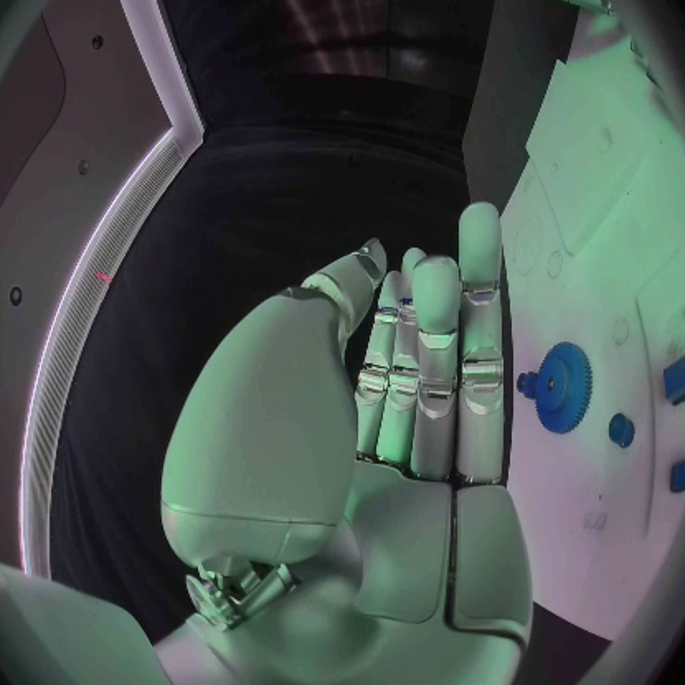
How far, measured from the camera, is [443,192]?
2.446 feet

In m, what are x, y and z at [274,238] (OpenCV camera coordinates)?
(-0.247, -0.306, 0.761)

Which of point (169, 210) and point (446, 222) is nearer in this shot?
point (446, 222)

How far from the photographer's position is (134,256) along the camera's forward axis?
872 millimetres

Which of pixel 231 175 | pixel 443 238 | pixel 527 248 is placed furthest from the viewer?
pixel 231 175

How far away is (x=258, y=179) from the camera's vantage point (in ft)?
2.940

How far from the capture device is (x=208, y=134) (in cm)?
121.8

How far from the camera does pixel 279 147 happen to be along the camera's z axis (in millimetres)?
953

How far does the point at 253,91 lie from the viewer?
948 mm

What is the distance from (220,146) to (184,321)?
1.063 meters

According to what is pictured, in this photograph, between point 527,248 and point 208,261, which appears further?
point 208,261

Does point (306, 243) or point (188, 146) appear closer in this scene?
point (306, 243)

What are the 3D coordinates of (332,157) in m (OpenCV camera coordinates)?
(-0.039, -0.664, 0.869)

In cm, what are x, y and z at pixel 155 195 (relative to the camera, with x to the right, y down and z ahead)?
(-121.6, -76.0, 101.5)

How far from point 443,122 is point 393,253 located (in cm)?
66.7

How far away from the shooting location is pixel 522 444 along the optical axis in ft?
0.612

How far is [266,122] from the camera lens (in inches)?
42.28

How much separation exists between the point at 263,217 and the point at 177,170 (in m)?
1.059

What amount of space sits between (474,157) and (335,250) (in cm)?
47.0

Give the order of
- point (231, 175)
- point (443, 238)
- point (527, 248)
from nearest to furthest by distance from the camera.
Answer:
point (527, 248)
point (443, 238)
point (231, 175)

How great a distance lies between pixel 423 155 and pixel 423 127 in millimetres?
161

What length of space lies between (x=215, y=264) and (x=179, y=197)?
2.239ft

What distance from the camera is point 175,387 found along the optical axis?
0.615m
